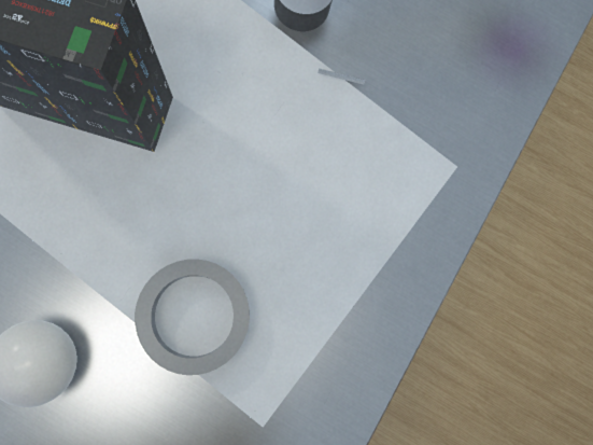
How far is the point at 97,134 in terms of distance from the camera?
23.42 inches

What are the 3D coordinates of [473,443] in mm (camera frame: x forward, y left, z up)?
(1400, -403, -503)

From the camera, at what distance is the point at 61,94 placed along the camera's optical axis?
47.7cm

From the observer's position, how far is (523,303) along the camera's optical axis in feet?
4.757

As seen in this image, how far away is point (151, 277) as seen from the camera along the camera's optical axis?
56.4 cm

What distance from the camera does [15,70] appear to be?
44.7 centimetres

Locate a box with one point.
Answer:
(25, 32)

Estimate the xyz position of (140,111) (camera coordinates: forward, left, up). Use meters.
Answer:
(0.508, 0.133, 0.094)

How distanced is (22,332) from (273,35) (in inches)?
14.80

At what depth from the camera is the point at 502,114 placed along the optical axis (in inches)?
25.04

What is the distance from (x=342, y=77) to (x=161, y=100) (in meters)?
0.188

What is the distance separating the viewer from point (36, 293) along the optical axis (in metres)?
0.578

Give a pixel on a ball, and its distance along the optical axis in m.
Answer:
[30,363], 0.501 m

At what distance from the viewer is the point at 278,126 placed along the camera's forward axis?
0.616 metres
